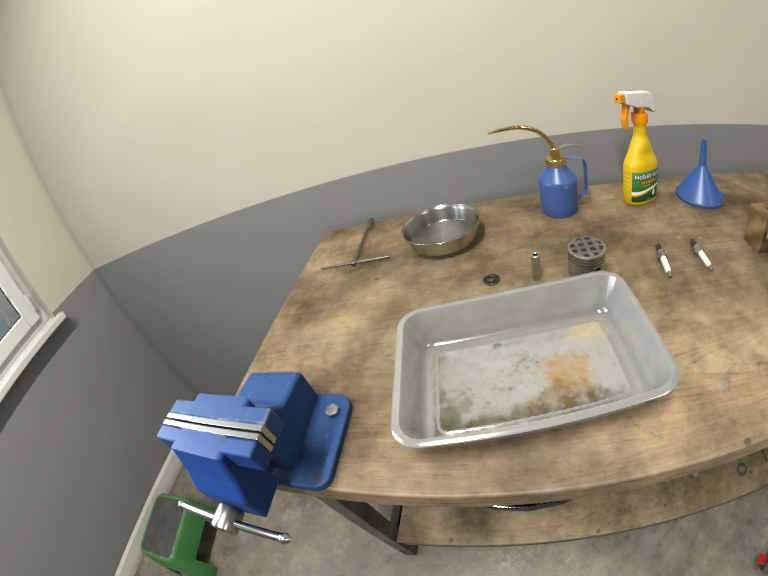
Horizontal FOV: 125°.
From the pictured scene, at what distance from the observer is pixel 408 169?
0.753 m

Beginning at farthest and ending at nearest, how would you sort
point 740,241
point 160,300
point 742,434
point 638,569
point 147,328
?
1. point 147,328
2. point 160,300
3. point 638,569
4. point 740,241
5. point 742,434

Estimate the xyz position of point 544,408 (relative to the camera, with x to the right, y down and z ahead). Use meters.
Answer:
(0.170, 0.128, 0.331)

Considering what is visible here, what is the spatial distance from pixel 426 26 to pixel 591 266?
0.532 metres

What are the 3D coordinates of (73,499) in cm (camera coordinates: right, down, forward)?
(-129.1, 87.9, 85.9)

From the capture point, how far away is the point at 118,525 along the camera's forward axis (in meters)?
1.013

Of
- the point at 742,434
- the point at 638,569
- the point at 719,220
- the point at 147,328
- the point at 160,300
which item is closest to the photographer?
the point at 742,434

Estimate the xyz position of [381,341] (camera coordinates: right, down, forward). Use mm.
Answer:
(-4, 77, 500)

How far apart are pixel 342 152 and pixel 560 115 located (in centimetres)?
48.5

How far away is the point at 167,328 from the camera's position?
135.0cm

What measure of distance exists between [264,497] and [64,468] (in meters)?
1.420

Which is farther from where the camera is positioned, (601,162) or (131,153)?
(131,153)

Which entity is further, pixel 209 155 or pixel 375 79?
pixel 209 155

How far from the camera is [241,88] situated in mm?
677

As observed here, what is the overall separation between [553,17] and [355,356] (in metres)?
0.718

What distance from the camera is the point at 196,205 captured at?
90.9 centimetres

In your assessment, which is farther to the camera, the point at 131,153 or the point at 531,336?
the point at 131,153

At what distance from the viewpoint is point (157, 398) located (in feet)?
4.754

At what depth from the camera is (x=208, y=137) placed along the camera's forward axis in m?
0.767

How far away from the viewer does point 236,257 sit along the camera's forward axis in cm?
100.9

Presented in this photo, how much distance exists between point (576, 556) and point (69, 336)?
2.028 meters

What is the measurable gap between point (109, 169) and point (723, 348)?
4.969ft

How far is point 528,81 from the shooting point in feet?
1.896
